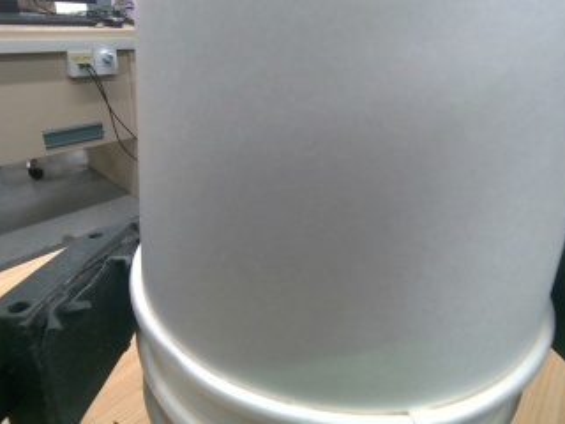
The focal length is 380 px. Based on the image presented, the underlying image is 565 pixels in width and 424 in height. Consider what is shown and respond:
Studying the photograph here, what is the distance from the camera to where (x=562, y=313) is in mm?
76

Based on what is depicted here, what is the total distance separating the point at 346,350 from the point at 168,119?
1.54 inches

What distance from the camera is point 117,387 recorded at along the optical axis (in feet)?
1.032

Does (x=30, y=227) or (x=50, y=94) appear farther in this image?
(x=30, y=227)

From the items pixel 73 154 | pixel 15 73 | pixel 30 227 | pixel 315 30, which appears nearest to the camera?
pixel 315 30

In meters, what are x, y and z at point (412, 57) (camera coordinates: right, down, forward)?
(0.014, -0.016, 0.040)

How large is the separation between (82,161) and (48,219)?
595 millimetres

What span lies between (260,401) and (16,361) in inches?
1.58

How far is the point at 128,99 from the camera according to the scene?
4.990 feet

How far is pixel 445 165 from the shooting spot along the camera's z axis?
0.143 feet

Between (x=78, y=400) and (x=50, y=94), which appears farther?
(x=50, y=94)

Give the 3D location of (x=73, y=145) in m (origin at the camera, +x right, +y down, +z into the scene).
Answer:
(-0.788, -0.250, 1.448)

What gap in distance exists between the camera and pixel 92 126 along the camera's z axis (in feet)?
4.806

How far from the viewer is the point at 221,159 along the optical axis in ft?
0.156

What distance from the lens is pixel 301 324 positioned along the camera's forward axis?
0.166ft

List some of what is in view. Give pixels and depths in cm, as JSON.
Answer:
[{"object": "cup wall", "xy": [355, 204], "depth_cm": 4.5}]

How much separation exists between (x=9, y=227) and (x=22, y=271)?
1.341 m

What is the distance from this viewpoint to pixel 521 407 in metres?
0.320
